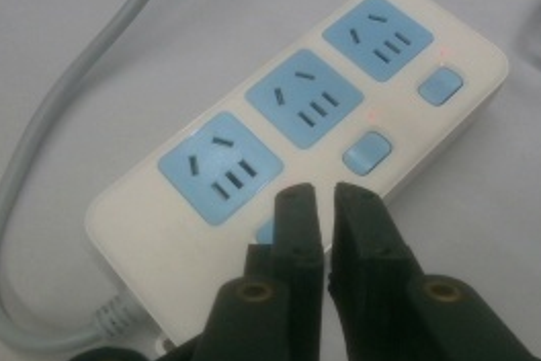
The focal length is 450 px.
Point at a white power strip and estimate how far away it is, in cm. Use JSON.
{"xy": [353, 107], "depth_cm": 17.0}
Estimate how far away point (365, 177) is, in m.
0.159
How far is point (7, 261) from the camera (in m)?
0.180
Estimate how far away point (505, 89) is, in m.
0.208
